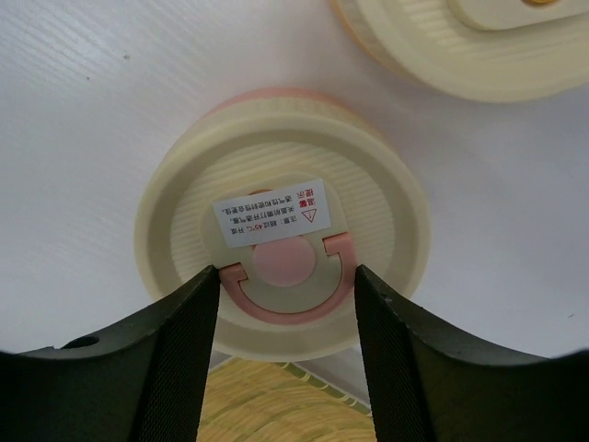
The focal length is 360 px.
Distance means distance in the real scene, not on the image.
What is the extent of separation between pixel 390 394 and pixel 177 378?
55 mm

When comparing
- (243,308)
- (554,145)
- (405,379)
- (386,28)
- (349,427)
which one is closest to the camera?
(405,379)

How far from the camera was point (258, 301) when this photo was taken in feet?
0.486

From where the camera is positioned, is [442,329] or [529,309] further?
[529,309]

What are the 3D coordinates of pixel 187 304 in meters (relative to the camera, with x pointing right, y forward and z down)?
(-0.030, 0.102, 0.023)

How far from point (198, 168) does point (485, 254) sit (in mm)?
184

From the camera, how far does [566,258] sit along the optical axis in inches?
8.91

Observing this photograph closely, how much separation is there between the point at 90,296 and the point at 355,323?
0.552 feet

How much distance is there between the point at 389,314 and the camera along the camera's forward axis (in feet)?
0.314

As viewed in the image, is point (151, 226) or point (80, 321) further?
point (80, 321)

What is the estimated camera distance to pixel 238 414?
0.869 feet

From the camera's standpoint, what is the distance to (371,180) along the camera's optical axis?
129mm

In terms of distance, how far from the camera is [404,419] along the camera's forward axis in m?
0.083

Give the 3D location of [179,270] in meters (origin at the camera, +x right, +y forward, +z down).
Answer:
(-0.046, 0.146, 0.019)

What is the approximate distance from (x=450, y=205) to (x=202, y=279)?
0.483 feet

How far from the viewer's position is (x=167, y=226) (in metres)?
0.135

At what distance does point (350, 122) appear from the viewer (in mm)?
121

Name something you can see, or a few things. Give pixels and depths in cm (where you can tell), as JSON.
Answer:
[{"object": "little pink ring", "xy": [284, 302]}, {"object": "yellow tub", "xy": [441, 63], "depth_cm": 10.9}]
